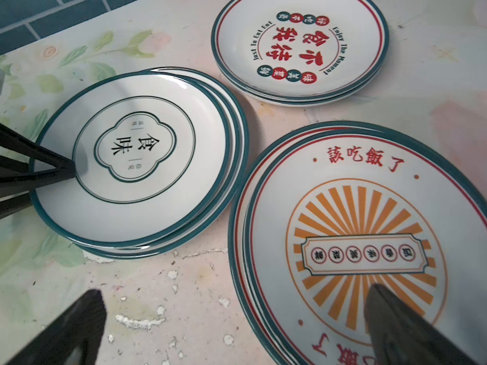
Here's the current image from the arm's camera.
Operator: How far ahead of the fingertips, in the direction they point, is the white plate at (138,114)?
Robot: 22.1 centimetres.
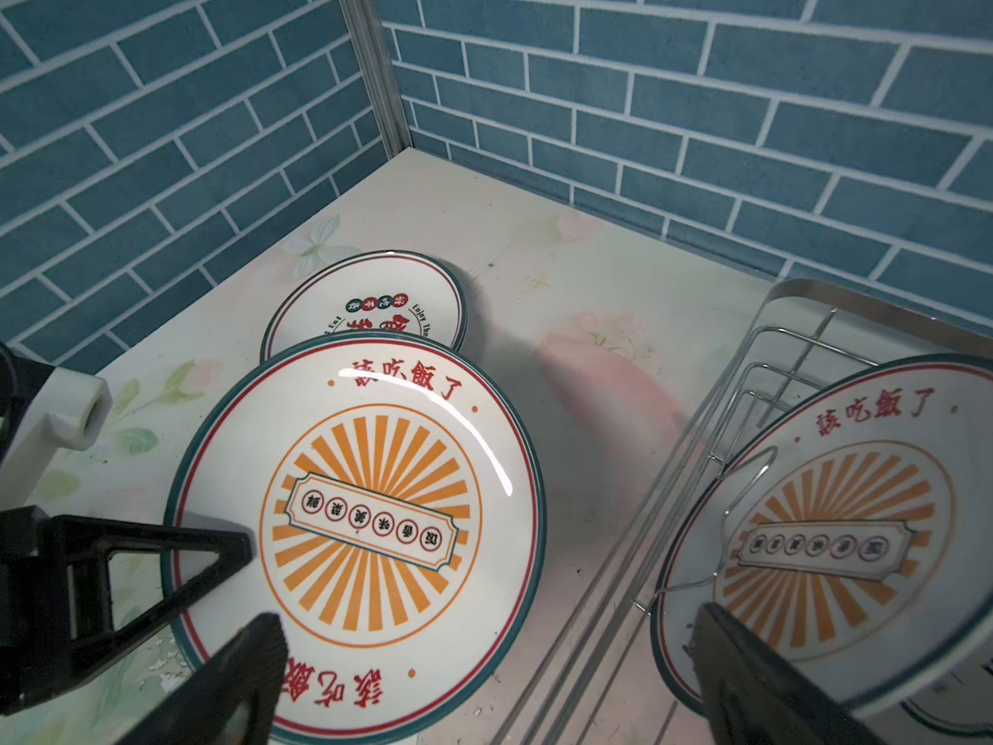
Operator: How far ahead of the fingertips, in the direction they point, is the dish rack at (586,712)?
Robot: 7.9 centimetres.
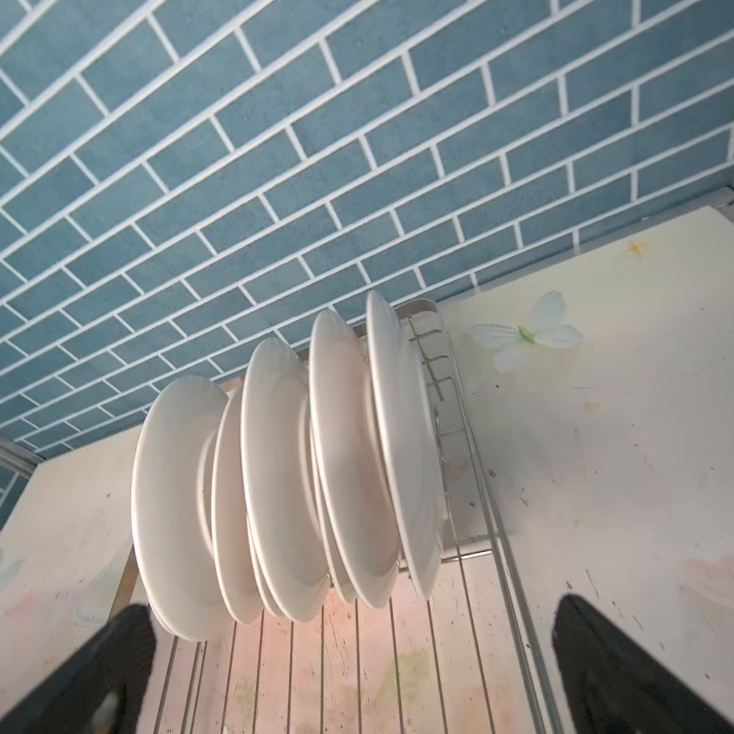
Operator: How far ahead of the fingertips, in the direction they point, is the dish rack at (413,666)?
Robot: 12.9 centimetres.
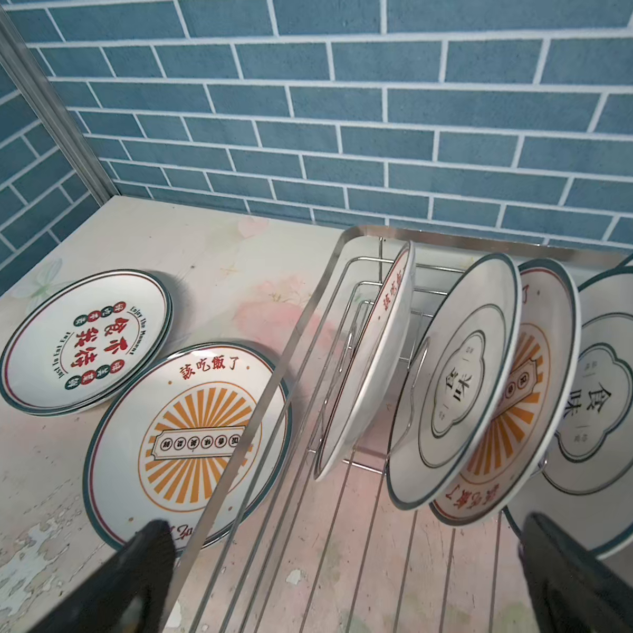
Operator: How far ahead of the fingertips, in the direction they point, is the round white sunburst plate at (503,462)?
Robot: 9.4 centimetres.
